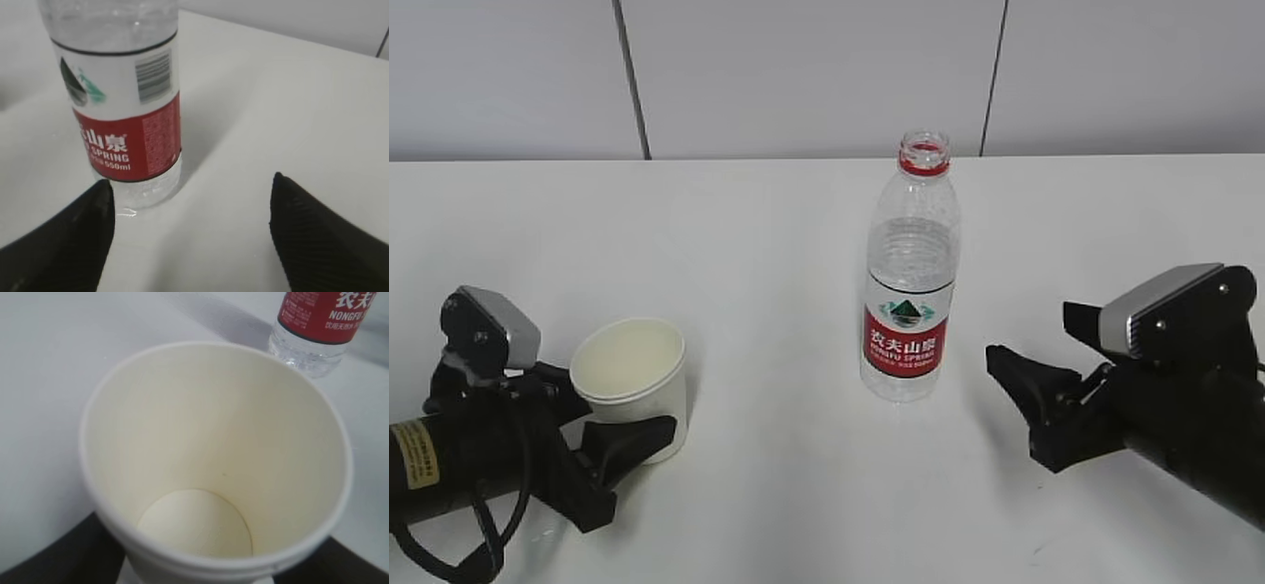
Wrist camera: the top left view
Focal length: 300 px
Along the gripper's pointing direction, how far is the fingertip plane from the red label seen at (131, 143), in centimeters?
About 5.0 centimeters, forward only.
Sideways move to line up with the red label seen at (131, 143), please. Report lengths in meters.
About 0.033 meters left, I think.
